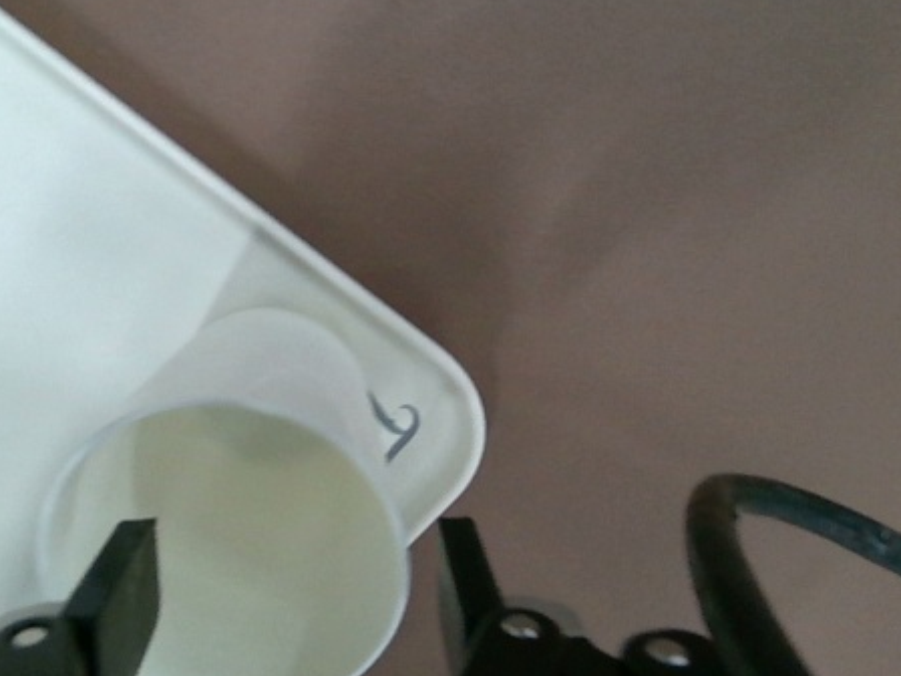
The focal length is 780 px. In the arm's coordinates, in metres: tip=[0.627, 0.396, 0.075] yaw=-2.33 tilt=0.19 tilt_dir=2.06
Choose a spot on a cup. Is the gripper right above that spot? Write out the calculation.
Cup: pixel (246, 445)
Where the gripper would land: (323, 390)
Offset right in the image ≈ -0.022 m
Offset up in the image ≈ -0.014 m
Image right, in the arm's axes = (cos(yaw), sin(yaw)) = (cos(-2.33), sin(-2.33)) = (-0.688, -0.725)
Image up, in the arm's axes = (-sin(yaw), cos(yaw)) = (0.725, -0.688)
Move = offset right × image right + offset up × image up = -0.022 × (-0.688, -0.725) + (-0.014) × (0.725, -0.688) = (0.005, 0.026) m
New position = tip + move = (0.627, 0.396) + (0.005, 0.026) = (0.632, 0.422) m
Distance to move = √(0.005² + 0.026²) = 0.026 m
Lined up (within 0.02 m)? 0.026 ≥ 0.02, so no
